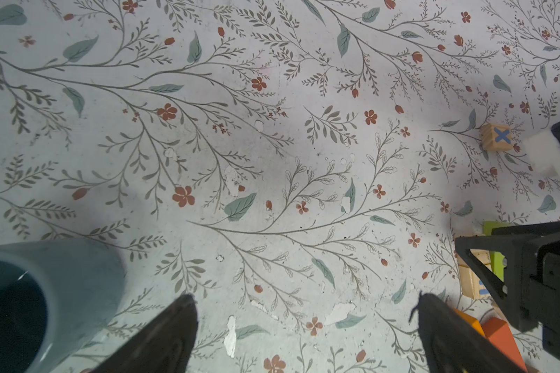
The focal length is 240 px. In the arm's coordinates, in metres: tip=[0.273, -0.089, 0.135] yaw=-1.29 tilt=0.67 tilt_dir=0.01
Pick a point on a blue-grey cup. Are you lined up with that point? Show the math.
Blue-grey cup: pixel (49, 311)
Spot straight below the gripper: (278, 257)
Gap right in the picture ≈ -0.127 m
Gap up in the picture ≈ -0.012 m
Picture right, in the arm's axes = (cos(yaw), sin(yaw)) = (cos(-1.29), sin(-1.29)) = (0.277, -0.961)
Picture up, in the arm's axes = (-sin(yaw), cos(yaw)) = (0.961, 0.277)
Move = gap right × picture right + gap up × picture up = -0.127 × (0.277, -0.961) + (-0.012) × (0.961, 0.277) = (-0.047, 0.119) m
Target = tip + move = (0.273, -0.089) + (-0.047, 0.119) = (0.226, 0.030) m
Distance to move = √((-0.047)² + 0.119²) = 0.128 m
Lined up (within 0.02 m)? 0.128 ≥ 0.02, so no
